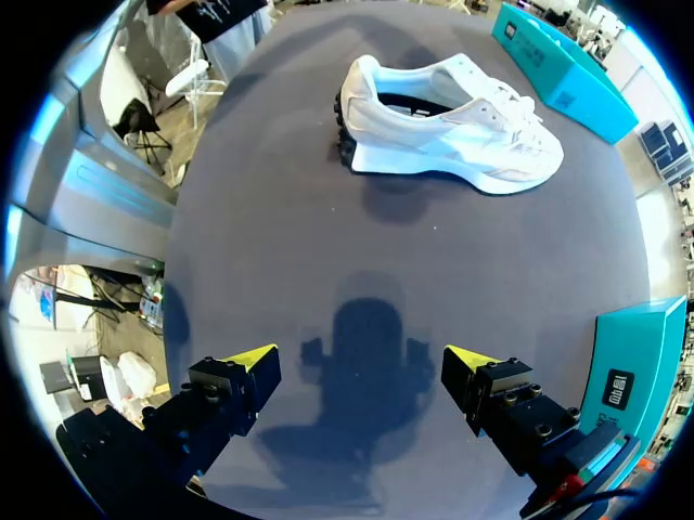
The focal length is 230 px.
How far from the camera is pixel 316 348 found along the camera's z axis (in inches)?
8.57

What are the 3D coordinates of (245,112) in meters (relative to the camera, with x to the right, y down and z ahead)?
(-0.190, -0.252, 0.272)

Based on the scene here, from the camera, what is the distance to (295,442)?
0.660 ft

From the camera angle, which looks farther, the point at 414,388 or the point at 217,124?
the point at 217,124

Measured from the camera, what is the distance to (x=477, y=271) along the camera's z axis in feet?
0.725

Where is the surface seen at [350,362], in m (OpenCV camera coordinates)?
(-0.011, 0.096, 0.214)

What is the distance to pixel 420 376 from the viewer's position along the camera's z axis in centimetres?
20.9

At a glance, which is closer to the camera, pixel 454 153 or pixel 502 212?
pixel 454 153

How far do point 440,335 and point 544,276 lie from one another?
0.513 ft

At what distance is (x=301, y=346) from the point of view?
0.218 meters

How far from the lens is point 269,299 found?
0.227 meters

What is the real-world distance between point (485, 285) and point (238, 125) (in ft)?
1.344

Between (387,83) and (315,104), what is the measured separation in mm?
137

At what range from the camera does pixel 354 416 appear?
0.205 m

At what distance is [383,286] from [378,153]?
134mm

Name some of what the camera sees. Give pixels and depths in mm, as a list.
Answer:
- shoe [466,135]: 160 mm

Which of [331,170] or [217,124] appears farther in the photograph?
[217,124]

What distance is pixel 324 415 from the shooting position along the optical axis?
0.206m
